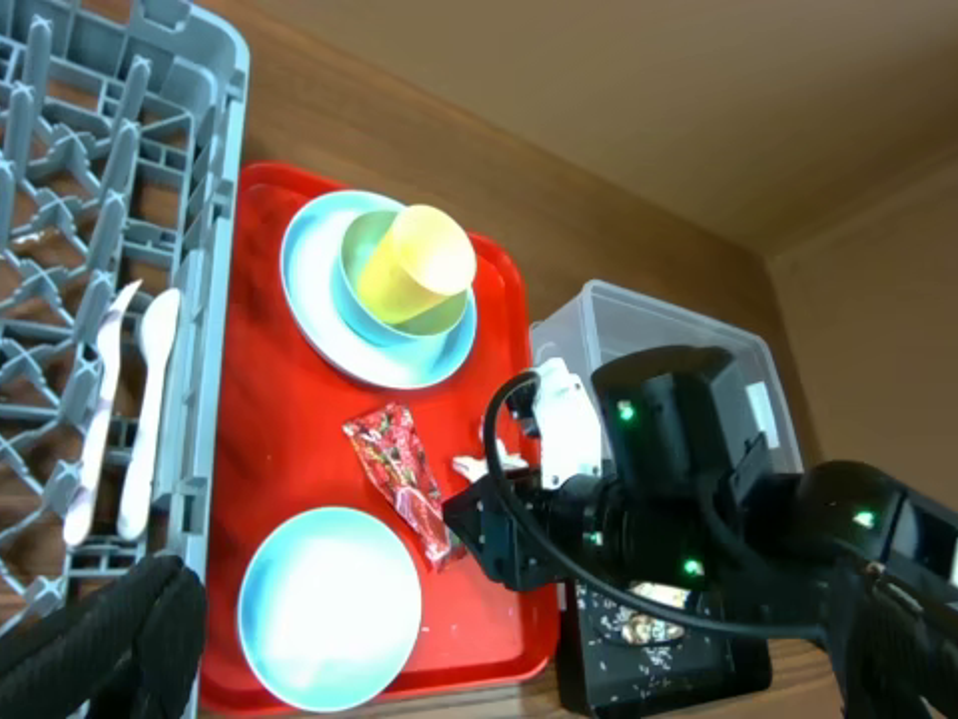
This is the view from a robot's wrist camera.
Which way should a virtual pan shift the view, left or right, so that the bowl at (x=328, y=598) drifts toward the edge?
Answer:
Right
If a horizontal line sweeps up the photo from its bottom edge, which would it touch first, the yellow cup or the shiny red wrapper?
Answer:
The shiny red wrapper
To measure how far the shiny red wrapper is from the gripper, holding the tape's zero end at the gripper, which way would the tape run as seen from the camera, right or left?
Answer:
Left
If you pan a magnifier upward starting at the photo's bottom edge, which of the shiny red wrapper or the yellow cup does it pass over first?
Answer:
The shiny red wrapper
